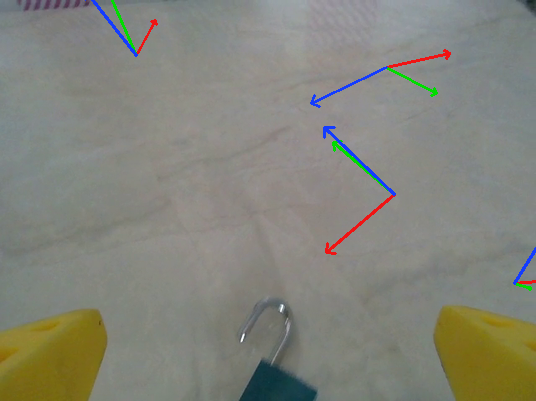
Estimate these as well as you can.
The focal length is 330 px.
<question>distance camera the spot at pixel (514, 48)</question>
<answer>It's roughly 10.8 inches from the lens.</answer>
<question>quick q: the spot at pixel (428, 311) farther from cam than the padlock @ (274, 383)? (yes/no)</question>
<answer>Yes.</answer>
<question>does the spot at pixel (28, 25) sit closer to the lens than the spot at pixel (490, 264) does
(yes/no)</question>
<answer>No.</answer>
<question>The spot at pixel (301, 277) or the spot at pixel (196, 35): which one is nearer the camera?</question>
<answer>The closer one is the spot at pixel (301, 277).</answer>
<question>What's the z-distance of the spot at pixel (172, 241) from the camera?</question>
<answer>Roughly 6.9 inches from the viewpoint.</answer>
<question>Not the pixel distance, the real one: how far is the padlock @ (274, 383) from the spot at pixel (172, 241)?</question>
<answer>About 3.5 inches.</answer>
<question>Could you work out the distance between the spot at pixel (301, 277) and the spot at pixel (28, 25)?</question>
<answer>Straight line: 16.7 inches.</answer>
